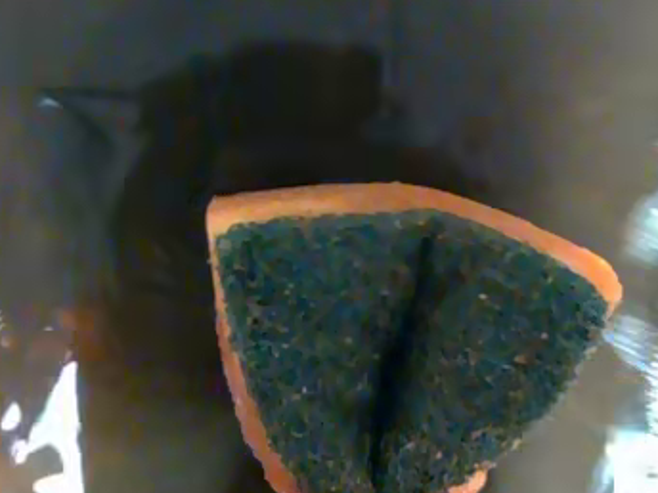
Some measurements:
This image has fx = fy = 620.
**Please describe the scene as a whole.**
A sponge with a dark green, textured face and an orange border occupies the lower middle of the view, with a dark crease running down its face. Behind it is a smooth, grey, reflective surface showing a blurred dark reflection. Bright glare is visible towards the lower left and the right side.

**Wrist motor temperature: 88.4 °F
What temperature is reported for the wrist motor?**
88.4 °F

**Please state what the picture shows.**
The picture shows a sponge with a rough, dark green face and an orange edge in front of a dark, shiny surface.

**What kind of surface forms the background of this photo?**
A shiny, dark grey, reflective surface.

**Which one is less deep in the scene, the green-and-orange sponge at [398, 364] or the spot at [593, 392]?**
The green-and-orange sponge at [398, 364], by the look of it.

